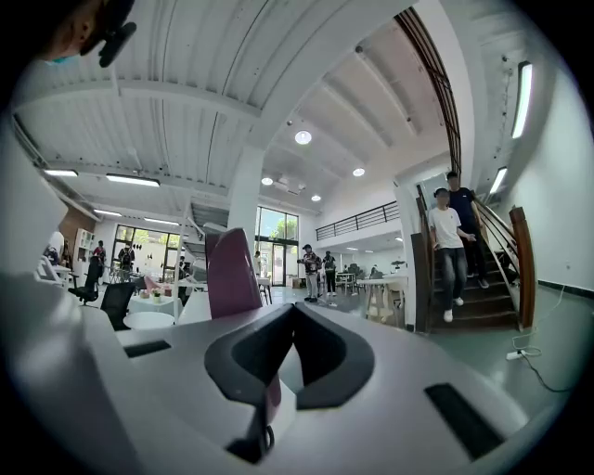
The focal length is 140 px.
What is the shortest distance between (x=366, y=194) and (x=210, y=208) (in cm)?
694.8

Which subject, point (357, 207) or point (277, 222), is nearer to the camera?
point (357, 207)

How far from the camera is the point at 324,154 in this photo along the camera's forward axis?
19.219ft

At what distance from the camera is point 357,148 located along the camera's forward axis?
5597mm

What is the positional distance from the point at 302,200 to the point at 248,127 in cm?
656.2

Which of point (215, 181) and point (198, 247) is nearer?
point (198, 247)

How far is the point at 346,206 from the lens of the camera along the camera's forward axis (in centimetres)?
736.3

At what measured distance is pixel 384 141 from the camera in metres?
5.061

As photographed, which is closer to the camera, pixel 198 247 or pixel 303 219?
pixel 198 247

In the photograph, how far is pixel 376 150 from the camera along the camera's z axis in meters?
5.599

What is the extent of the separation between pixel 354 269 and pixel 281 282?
3874 millimetres

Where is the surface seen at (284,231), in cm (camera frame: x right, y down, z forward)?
(-68.3, -19.2, 795.6)

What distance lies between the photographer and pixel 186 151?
1.725m

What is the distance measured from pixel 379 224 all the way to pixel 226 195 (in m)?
6.036

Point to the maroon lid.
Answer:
(230, 274)

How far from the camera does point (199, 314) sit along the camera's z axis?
1376 millimetres

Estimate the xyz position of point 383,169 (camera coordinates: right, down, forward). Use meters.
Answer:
(4.151, -3.120, 5.702)

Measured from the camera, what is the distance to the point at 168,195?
2841mm
